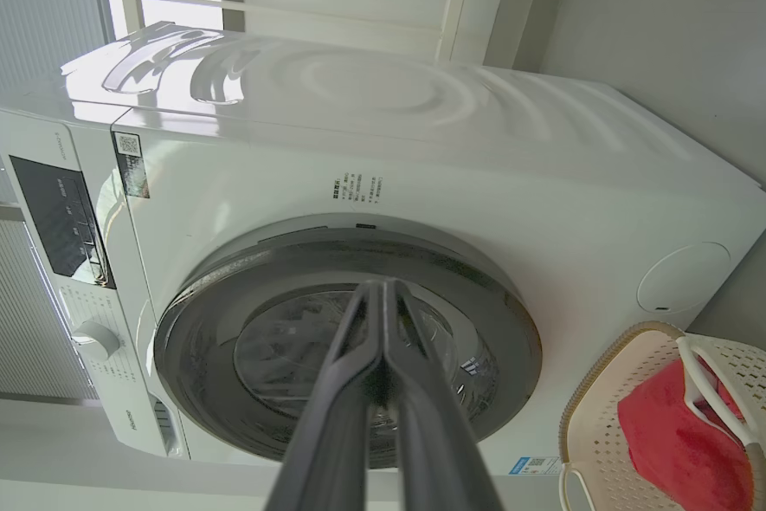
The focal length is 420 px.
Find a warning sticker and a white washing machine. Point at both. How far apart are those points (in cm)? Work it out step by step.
Warning sticker: pixel (129, 147), depth ≈ 38.6 cm
White washing machine: pixel (248, 171), depth ≈ 39.5 cm
Difference across the image ≈ 10.9 cm
Depth difference = 39.5 - 38.6 = 0.9 cm
Distance = √(difference across the image² + depth difference²) = √(10.9² + 0.9²) = 10.9 cm
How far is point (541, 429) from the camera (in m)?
0.633
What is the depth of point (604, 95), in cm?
65.3
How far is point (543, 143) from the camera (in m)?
0.456
